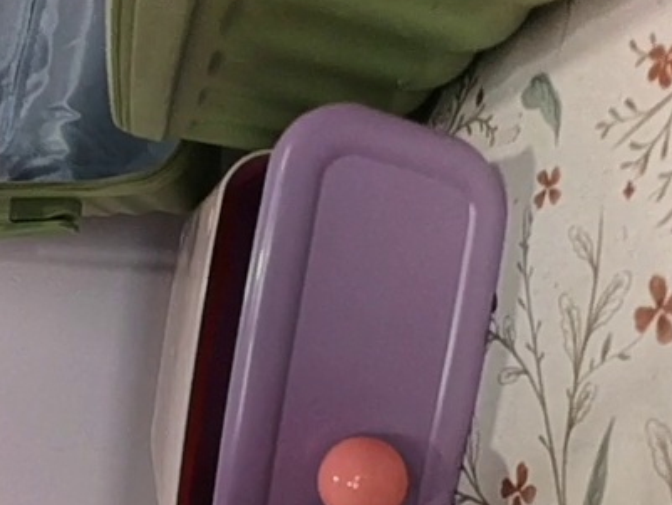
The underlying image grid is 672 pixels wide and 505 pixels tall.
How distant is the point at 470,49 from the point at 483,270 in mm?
69

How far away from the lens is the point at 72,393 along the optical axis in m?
0.461

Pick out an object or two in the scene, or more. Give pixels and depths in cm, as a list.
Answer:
- purple drawer box [352,405]: 15.2 cm

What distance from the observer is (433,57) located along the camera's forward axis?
0.176m

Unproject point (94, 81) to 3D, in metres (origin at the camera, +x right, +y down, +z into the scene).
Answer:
(-0.186, -0.135, 0.404)

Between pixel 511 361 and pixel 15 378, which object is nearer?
pixel 511 361

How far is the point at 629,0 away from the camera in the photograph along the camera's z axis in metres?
0.129

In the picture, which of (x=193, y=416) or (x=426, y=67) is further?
(x=193, y=416)

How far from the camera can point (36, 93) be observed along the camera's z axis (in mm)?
411

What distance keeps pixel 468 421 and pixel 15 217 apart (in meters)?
0.304

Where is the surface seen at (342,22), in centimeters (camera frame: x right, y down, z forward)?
(0.2, -6.7, 15.7)

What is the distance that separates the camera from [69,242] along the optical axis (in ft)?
1.545

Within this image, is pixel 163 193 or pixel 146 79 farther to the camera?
pixel 163 193

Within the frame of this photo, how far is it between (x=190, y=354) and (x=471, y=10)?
0.167 m

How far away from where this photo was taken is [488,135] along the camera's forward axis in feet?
0.615

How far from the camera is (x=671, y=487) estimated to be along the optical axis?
0.094 meters

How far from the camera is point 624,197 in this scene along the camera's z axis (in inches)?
4.88

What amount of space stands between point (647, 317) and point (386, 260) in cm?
7.0
